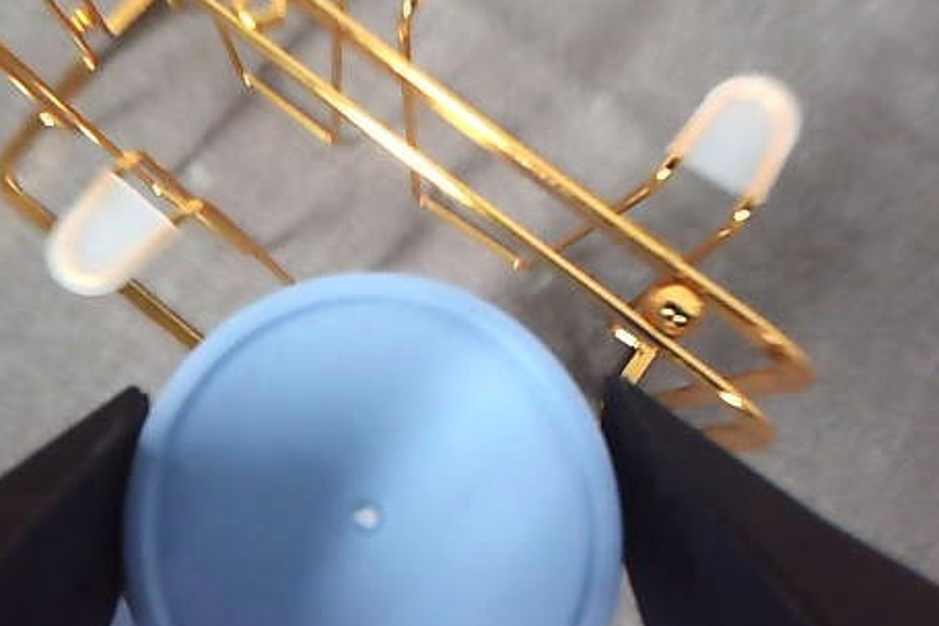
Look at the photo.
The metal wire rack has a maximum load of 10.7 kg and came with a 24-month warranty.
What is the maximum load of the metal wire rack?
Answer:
The maximum load of the metal wire rack is 10.7 kg.
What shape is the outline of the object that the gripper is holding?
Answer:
Its outline is round, like a circle.
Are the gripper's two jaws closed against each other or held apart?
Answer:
Held apart
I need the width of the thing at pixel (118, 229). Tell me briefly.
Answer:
Somewhere near 23 mm.
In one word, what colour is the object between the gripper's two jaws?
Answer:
Blue
